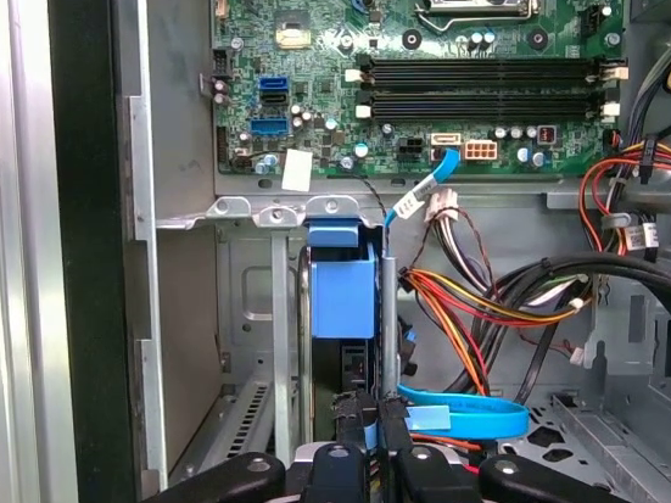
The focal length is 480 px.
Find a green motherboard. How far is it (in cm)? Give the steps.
Position in the image: (320, 15)
Edge pixels: (213, 56), (620, 56)
Apparent size = 620 - 213 = 407 px
Actual size ≈ 24.7 cm
Distance = focal length · actual size / apparent size = 480 · 24.7 / 407 = 29.1 cm
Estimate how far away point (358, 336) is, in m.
0.165
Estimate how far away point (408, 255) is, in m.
0.313
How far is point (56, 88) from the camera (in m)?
0.143
